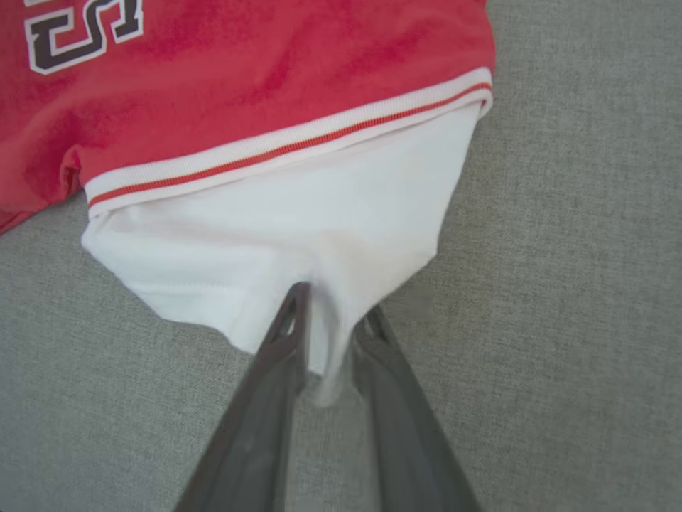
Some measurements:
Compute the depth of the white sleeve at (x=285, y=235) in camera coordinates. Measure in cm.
Approximately 12.8 centimeters
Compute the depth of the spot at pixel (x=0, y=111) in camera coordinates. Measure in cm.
Approximately 17.0 centimeters
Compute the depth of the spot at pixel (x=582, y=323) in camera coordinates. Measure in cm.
Approximately 11.9 centimeters
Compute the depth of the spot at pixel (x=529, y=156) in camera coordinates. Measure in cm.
Approximately 13.1 centimeters
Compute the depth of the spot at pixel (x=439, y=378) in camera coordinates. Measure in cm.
Approximately 12.4 centimeters
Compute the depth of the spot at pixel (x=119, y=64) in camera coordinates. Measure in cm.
Approximately 15.6 centimeters
